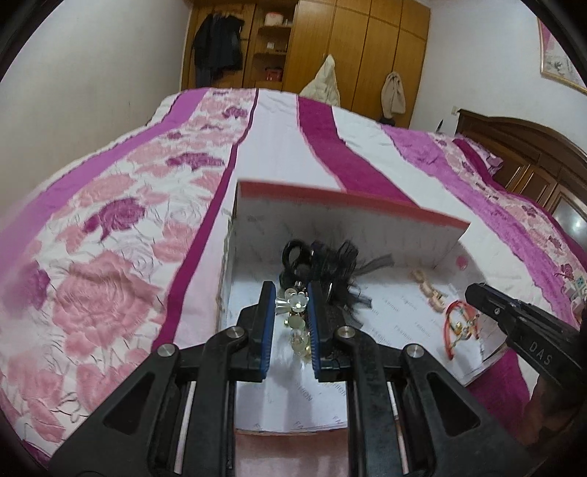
How long would a straight line from the spot at column 245, row 226 to the spot at column 395, row 83 be (centimeters)? Tell me briefly.
=> Straight line: 272.0 cm.
Compare the depth of the spot at column 436, row 279 and the spot at column 139, row 355; which is closer to the camera? Tell me briefly.
=> The spot at column 139, row 355, it seems.
Give me the range from the camera to the spot at column 235, row 279. In centimeters, please. Tell me briefly.
=> Depth: 19.8 cm.
Which is closest to the camera between the spot at column 395, row 83 and the spot at column 269, row 235? Tell me briefly.
=> Looks like the spot at column 269, row 235.
What is the depth value of the spot at column 425, row 215 (centimeters)? Tell me briefly.
=> About 20.3 cm from the camera.
In the actual world, the spot at column 139, row 355 is how far from the spot at column 425, row 215 (centimeters)? Tell me briefly.
=> Looks like 28.5 cm.
Estimate how far from the lens the spot at column 245, row 226 is. In centimeters, please. Tell me briefly.
=> Its depth is about 19.3 cm.
How far is the spot at column 436, row 279 to the spot at column 235, row 279 (centimeters)? Tell me briefly.
=> Best guess: 24.6 cm.
